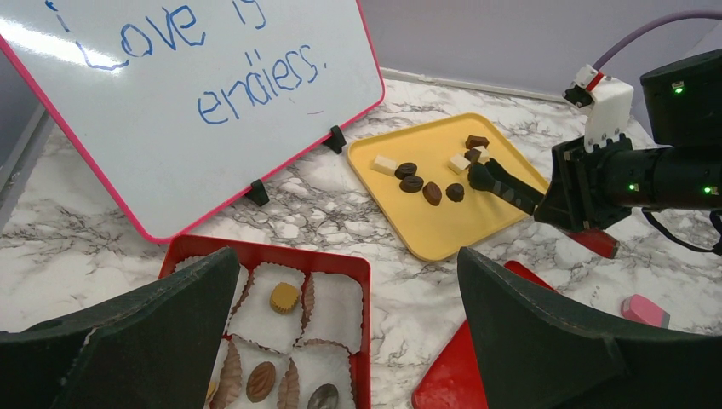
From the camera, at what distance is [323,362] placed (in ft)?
1.213

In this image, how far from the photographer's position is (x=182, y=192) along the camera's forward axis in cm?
39.3

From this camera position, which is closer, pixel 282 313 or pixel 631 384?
pixel 631 384

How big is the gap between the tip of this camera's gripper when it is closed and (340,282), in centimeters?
27.8

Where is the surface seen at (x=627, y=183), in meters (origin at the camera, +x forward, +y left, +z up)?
(0.343, -0.248, 0.024)

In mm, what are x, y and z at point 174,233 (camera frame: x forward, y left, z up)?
(391, 201, -26)

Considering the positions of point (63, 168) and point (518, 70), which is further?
point (518, 70)

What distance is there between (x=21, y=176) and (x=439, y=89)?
651mm

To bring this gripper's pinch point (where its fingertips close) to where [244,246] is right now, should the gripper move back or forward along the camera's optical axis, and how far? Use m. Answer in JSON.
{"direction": "forward", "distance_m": 0.223}

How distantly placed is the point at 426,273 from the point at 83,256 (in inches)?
15.13

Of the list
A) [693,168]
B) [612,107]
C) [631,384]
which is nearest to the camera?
[631,384]

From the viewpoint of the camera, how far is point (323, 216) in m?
0.483

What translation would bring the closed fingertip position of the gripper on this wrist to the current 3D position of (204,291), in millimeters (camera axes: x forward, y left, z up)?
(-33, 43, -7)

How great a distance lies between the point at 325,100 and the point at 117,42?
252mm

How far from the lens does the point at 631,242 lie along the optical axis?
23.81 inches

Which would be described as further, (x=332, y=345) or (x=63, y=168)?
(x=63, y=168)

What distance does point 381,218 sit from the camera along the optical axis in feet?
1.654

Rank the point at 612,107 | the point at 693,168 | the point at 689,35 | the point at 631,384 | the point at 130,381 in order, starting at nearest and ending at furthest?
the point at 631,384 → the point at 130,381 → the point at 693,168 → the point at 612,107 → the point at 689,35

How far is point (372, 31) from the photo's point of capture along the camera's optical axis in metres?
0.663

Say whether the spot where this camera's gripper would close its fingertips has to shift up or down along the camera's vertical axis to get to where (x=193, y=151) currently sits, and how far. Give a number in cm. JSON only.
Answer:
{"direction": "up", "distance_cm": 8.1}

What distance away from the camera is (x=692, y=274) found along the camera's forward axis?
0.595 meters

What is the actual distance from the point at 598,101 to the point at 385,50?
436 mm

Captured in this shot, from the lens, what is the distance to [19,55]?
0.294 m

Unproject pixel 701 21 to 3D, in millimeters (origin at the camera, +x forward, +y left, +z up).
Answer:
(734, -676, 374)

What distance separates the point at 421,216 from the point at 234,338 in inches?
11.31

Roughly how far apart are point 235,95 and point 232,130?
0.041 metres

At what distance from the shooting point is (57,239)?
1.252 feet
